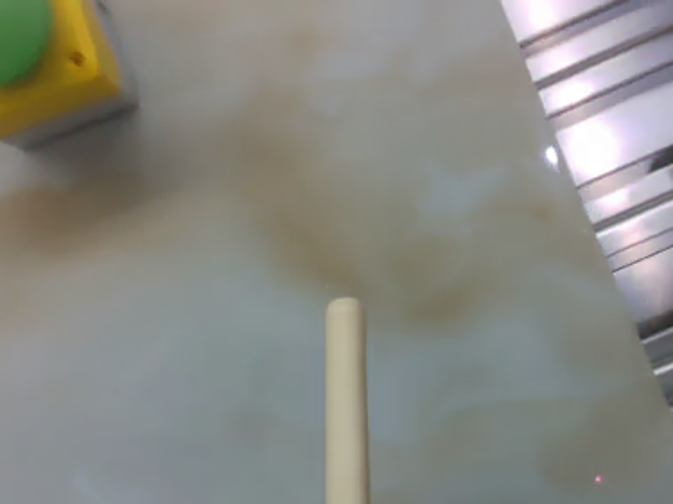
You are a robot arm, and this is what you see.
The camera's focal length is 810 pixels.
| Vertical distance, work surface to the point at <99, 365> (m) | 0.000 |
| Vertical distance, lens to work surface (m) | 0.451 |
